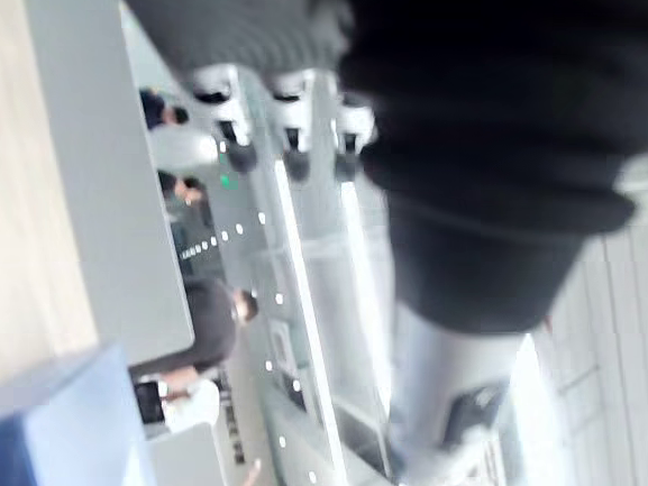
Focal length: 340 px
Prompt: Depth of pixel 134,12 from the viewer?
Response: Roughly 75mm

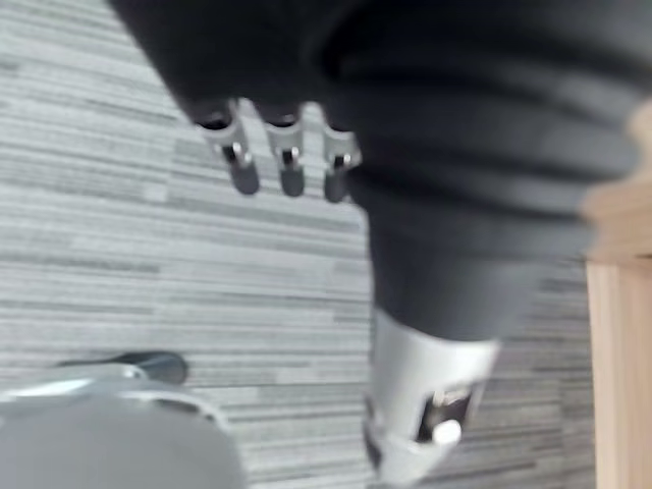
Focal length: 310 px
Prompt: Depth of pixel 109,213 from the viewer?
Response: Roughly 532mm

